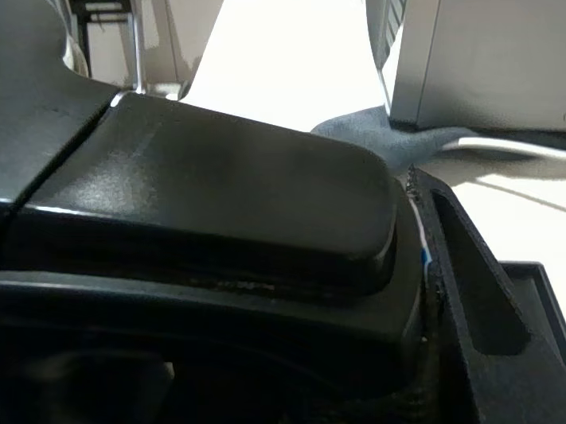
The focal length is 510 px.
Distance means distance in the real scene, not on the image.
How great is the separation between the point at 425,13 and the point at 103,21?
1.113 metres

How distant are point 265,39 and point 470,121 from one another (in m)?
0.340

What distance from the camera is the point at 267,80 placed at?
2.126 ft

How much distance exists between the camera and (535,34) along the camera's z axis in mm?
456

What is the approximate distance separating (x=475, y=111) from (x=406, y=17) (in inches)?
5.00

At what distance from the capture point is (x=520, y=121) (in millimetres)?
518

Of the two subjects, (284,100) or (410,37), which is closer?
(410,37)

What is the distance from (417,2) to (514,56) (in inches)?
4.36

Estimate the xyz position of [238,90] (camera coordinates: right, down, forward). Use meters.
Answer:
(-0.053, -0.147, 0.632)

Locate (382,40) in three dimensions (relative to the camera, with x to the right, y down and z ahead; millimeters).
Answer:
(108, -184, 552)

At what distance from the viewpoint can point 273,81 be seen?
64.5 centimetres

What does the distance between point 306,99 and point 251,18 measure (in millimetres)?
245

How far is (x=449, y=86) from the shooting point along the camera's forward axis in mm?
493

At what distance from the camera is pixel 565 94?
1.627 feet

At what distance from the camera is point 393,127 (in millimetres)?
523

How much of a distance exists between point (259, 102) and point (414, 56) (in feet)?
0.657

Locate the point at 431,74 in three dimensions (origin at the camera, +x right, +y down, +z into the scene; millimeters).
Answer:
(142, -131, 486)

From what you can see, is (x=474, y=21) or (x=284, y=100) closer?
(x=474, y=21)

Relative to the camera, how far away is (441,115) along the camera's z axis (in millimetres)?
516

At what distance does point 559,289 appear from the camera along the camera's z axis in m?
0.400
